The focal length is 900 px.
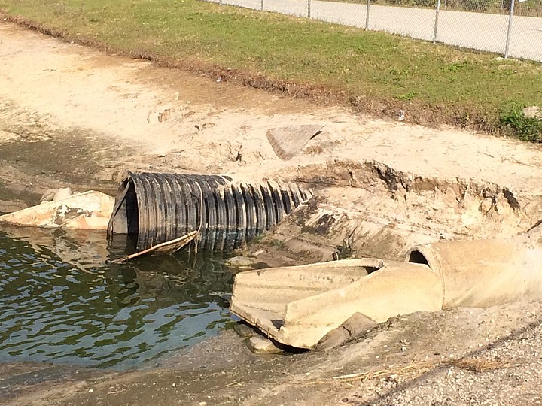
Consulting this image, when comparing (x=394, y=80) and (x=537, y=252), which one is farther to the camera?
(x=394, y=80)

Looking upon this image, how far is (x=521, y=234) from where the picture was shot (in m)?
11.5

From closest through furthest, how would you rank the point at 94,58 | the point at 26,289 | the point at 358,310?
the point at 358,310 < the point at 26,289 < the point at 94,58

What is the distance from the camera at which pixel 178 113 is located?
1735 cm

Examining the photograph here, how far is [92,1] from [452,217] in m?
18.0

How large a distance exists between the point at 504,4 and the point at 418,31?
4.74 meters

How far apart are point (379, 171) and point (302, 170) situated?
1.28 metres

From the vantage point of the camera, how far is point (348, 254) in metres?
12.3

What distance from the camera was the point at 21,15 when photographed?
25.9m

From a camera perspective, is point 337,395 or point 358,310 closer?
point 337,395

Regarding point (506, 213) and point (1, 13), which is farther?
point (1, 13)

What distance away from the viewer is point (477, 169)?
13384 mm

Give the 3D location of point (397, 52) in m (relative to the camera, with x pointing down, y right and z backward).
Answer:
(-3.28, 2.75, -19.38)

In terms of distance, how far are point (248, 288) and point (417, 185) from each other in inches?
161

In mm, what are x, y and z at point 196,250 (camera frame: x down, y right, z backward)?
(680, -1052, -12781)

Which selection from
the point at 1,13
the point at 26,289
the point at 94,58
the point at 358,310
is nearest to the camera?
the point at 358,310

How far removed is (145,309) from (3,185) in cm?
601

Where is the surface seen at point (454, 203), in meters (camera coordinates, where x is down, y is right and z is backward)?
(0.01, 2.68, -13.02)

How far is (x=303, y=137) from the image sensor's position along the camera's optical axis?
15225 millimetres

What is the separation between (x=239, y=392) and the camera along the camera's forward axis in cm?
759

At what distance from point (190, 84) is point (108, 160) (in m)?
3.46

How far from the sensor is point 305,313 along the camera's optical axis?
8993 mm

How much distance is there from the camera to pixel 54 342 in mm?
9422
